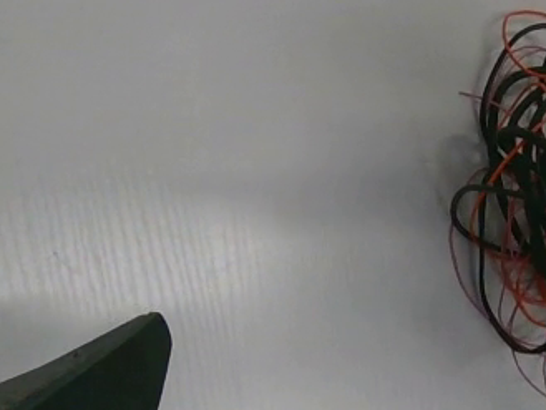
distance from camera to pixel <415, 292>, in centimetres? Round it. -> 33 centimetres
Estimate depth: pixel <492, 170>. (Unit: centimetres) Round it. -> 34 centimetres
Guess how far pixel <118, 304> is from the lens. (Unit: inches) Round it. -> 10 inches
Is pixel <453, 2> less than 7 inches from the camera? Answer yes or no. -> no
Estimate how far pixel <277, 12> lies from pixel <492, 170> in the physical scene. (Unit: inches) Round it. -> 5 inches
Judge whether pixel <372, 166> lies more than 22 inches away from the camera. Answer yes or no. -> no
